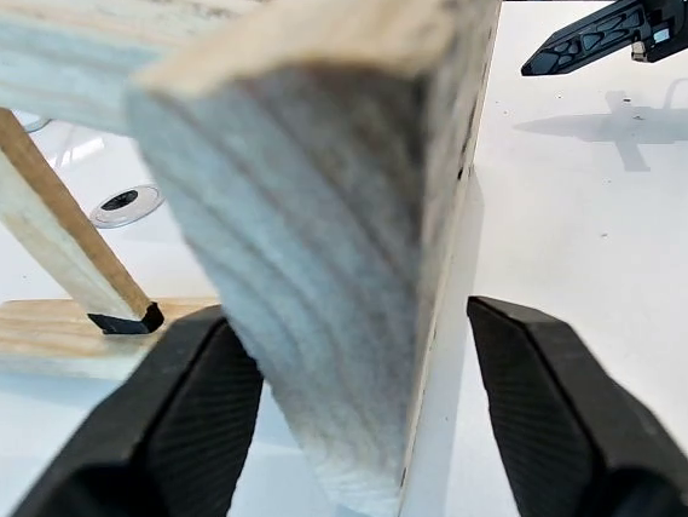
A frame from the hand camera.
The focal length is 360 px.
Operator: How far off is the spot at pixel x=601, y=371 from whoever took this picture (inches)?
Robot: 2.2in
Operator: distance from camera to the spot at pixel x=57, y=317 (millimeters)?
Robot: 202mm
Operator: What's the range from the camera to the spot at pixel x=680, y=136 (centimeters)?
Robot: 25.3cm
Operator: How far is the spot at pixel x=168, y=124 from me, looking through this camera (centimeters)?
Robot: 4.8cm
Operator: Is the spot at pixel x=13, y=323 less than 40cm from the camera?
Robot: yes
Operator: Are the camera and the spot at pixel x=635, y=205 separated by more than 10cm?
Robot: yes
